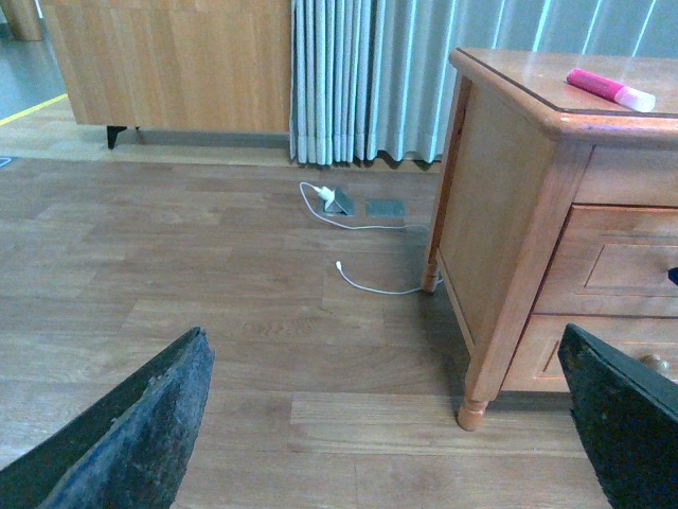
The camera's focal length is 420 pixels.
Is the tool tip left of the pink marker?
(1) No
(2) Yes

(2) Yes

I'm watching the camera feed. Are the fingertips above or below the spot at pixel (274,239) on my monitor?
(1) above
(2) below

(2) below

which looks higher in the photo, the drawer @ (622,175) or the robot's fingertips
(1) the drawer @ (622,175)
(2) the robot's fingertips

(1) the drawer @ (622,175)

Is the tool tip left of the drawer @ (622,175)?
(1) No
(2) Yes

(2) Yes

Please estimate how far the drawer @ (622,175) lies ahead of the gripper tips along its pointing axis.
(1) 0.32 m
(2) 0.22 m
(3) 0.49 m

(1) 0.32 m

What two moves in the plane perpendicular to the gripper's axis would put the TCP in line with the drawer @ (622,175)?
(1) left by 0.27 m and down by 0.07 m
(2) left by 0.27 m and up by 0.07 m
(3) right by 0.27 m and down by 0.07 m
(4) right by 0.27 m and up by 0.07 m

(3) right by 0.27 m and down by 0.07 m

